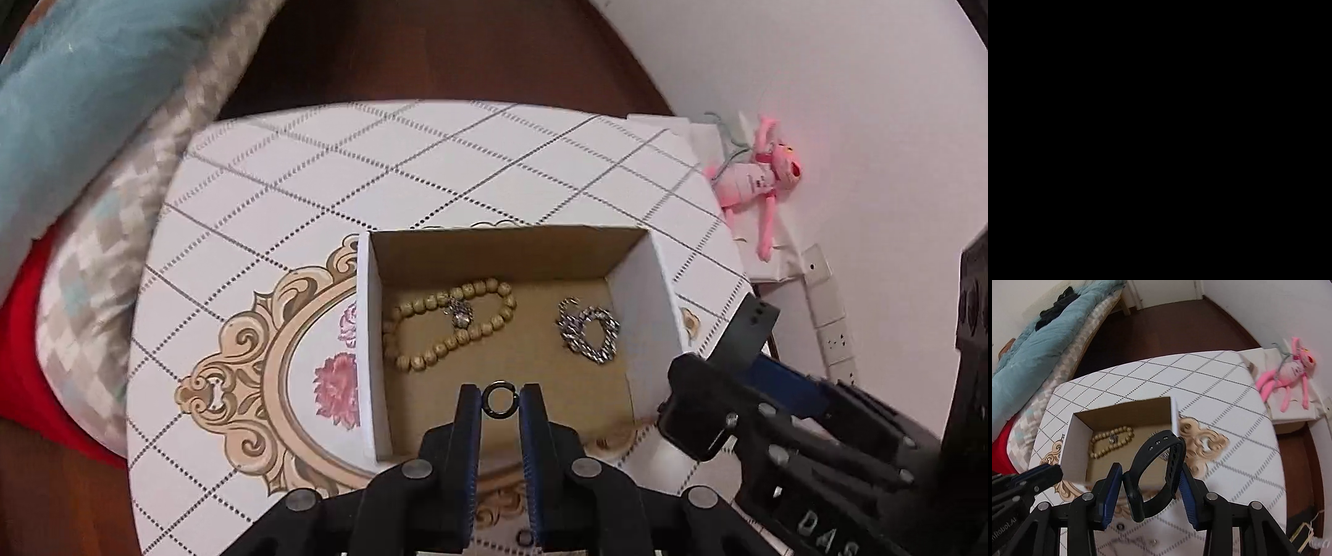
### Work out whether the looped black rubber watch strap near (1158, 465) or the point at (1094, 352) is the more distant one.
the point at (1094, 352)

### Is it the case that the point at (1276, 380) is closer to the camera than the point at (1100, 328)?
yes

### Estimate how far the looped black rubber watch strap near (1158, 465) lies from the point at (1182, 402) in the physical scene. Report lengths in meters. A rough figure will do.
0.13 m

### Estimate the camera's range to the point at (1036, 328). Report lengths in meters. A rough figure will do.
0.93 m

